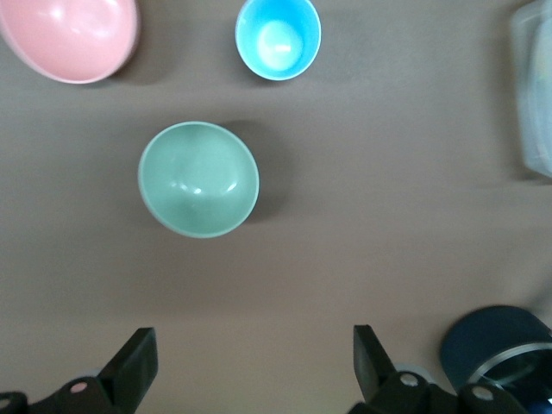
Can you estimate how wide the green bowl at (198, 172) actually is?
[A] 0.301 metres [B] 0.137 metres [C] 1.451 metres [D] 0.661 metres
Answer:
[B]
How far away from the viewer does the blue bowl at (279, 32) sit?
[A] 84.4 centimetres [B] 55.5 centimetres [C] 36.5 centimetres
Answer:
[C]
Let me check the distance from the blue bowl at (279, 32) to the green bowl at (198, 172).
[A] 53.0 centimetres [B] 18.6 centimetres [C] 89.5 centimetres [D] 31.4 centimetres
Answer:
[B]
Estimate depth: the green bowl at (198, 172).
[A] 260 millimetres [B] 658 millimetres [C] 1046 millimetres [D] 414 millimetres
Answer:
[D]
